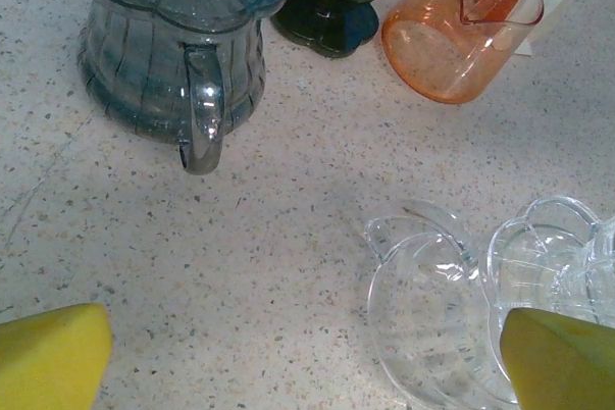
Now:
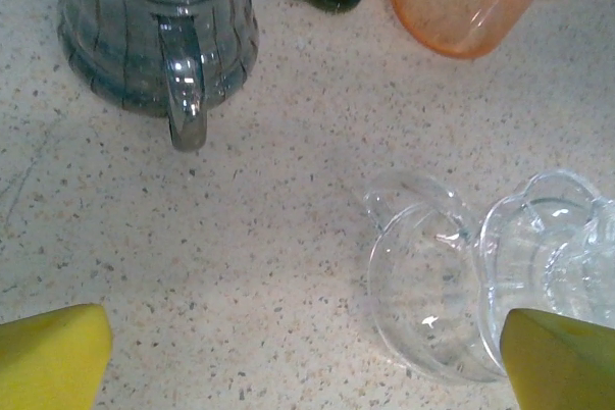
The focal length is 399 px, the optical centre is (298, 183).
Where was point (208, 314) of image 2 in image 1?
[209, 341]
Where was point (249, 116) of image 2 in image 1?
[253, 148]
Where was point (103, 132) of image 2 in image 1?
[112, 156]
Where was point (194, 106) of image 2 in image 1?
[212, 130]
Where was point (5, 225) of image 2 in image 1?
[6, 244]
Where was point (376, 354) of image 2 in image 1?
[377, 387]
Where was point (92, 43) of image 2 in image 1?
[113, 69]
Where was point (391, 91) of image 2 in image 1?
[385, 130]
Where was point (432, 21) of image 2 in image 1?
[421, 70]
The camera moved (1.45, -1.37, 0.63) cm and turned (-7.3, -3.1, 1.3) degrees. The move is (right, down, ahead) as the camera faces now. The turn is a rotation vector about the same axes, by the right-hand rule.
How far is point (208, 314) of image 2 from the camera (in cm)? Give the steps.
Same point in image 1: (209, 341)
Lens distortion: small
With the camera's turn undone = (209, 341) rotated by (7.3, 3.1, -1.3) degrees = (237, 285)
Disparity in x = 237 - 208 = 29 px
Pixels from centre = 237 - 298 = -61 px
Depth = (focal length * move right - pixels from centre * move ahead) / disparity = (399 * 1.45 - (-61) * 0.63) / 29 = (578.55 - (-38.43)) / 29 = 616.98 / 29 = 21.3 cm
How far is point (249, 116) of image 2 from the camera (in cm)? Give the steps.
Same point in image 1: (253, 148)
Lens distortion: small
With the camera's turn undone = (253, 148) rotated by (7.3, 3.1, -1.3) degrees = (273, 97)
Disparity in x = 273 - 249 = 24 px
Pixels from centre = 273 - 298 = -25 px
Depth = (focal length * move right - pixels from centre * move ahead) / disparity = (399 * 1.45 - (-25) * 0.63) / 24 = (578.55 - (-15.75)) / 24 = 594.3 / 24 = 24.8 cm
